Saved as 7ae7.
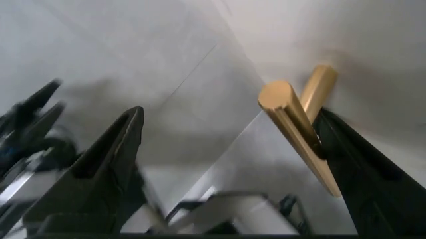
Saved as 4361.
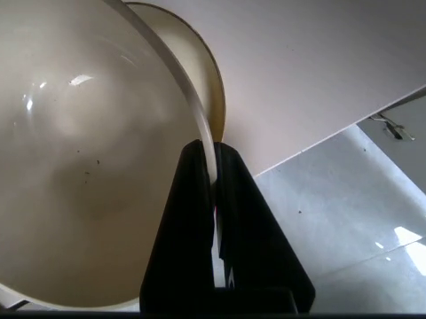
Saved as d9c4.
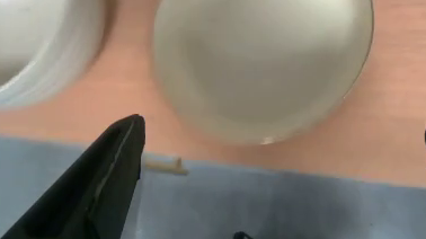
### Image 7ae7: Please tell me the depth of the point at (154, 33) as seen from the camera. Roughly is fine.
49 cm

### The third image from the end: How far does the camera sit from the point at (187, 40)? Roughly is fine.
53 cm

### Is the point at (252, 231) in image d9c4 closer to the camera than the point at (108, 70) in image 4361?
no

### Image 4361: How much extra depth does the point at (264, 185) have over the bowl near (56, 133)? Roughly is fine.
40 cm

